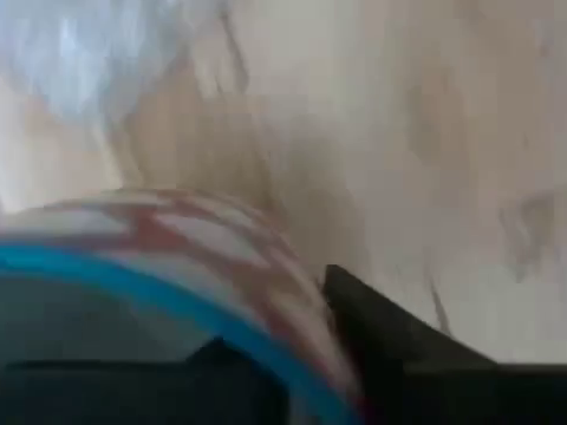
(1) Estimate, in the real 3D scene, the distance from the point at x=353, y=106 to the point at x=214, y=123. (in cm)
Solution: I'd say 5.2 centimetres.
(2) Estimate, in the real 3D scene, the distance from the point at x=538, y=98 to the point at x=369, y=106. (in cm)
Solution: I'd say 6.2 centimetres.
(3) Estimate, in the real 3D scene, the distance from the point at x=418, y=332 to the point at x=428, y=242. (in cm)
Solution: I'd say 8.9 centimetres.
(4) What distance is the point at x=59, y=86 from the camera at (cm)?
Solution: Roughly 14.1 centimetres from the viewpoint.
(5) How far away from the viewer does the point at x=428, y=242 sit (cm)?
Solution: Around 14.9 centimetres.
